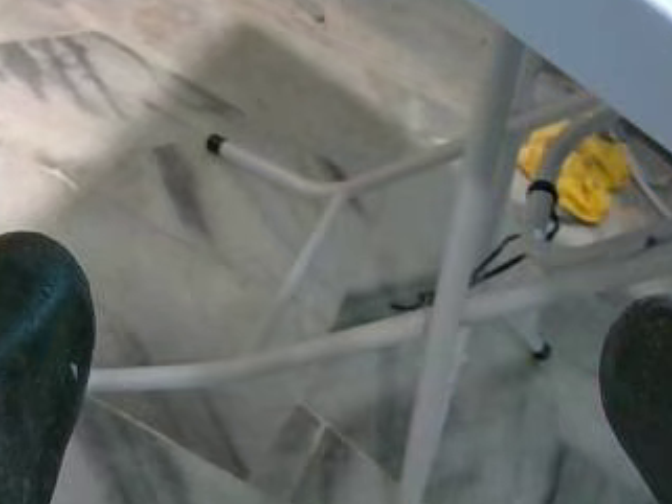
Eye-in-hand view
<question>Give the depth of the spot at [319, 446] relative to the camera. In centimetres, please.</question>
<answer>approx. 99.5 cm</answer>
<question>Tell me the distance between the spot at [237, 264] and the spot at [227, 272]. In centimetres, please.</question>
<answer>approx. 2.4 cm</answer>
<question>Compute the depth of the spot at [195, 197] in camera coordinates. In centimetres, please.</question>
<answer>approx. 111.9 cm</answer>
<question>what is distance of the spot at [164, 306] to the camera
In centimetres, please.</question>
<answer>approx. 99.5 cm</answer>
